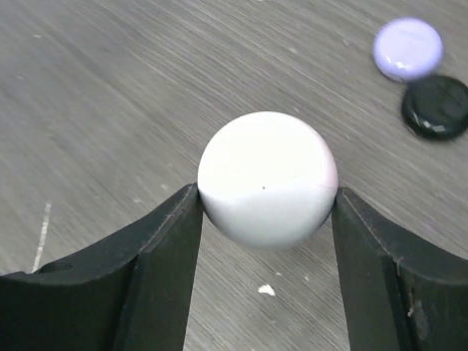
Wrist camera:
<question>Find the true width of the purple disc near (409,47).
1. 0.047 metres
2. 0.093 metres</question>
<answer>1</answer>
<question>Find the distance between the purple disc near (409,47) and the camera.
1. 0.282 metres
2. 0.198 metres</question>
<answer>1</answer>
